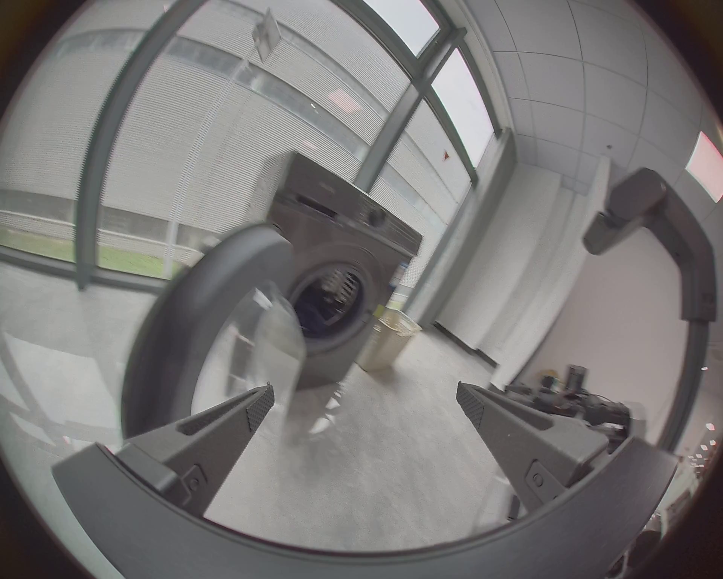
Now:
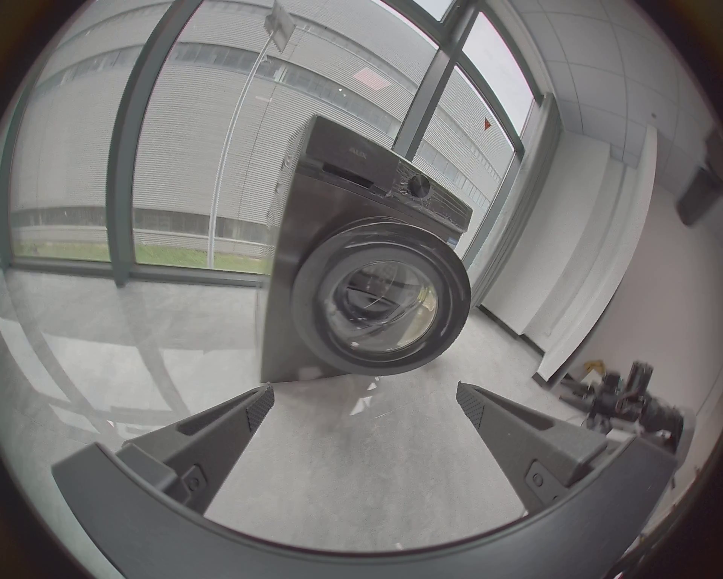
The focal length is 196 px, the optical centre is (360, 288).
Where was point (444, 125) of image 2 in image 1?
[409, 151]
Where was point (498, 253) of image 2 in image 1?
[452, 274]
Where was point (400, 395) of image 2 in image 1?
[360, 408]
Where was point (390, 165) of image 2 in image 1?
[353, 199]
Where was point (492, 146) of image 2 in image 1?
[451, 174]
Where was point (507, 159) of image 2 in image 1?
[464, 187]
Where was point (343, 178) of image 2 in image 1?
[313, 208]
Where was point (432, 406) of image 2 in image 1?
[392, 417]
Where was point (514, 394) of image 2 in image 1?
hidden
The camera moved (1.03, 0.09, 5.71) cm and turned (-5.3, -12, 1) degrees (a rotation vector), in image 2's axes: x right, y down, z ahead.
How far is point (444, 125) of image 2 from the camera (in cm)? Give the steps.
In image 1: (409, 151)
Lens distortion: too large to triangulate
Depth ≈ 105.3 cm
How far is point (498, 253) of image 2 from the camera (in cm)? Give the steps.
In image 1: (452, 274)
Lens distortion: too large to triangulate
Depth ≈ 191.2 cm
